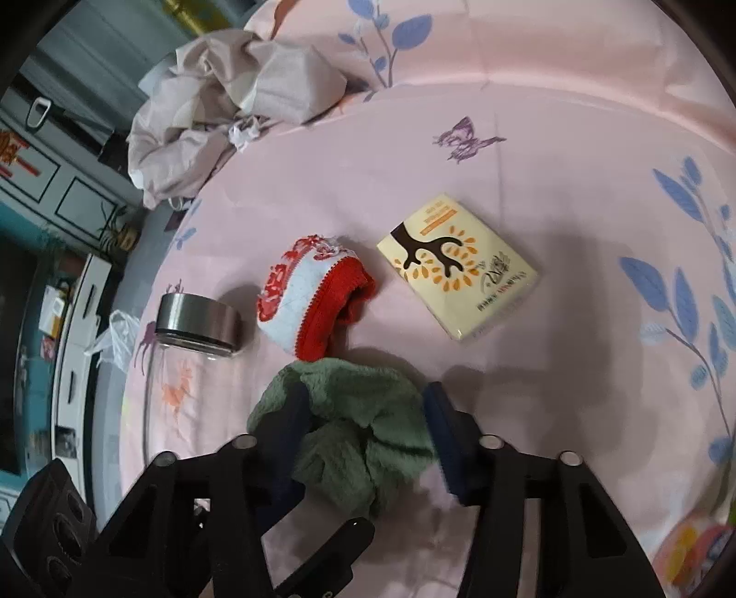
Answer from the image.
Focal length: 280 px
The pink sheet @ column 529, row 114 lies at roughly 17 cm from the camera.
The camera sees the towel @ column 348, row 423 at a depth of 13 cm.
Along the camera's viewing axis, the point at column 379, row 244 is 15 cm out.
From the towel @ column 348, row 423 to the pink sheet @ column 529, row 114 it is 27 cm.
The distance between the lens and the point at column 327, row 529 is 13 cm.
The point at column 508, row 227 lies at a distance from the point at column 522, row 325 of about 6 cm.
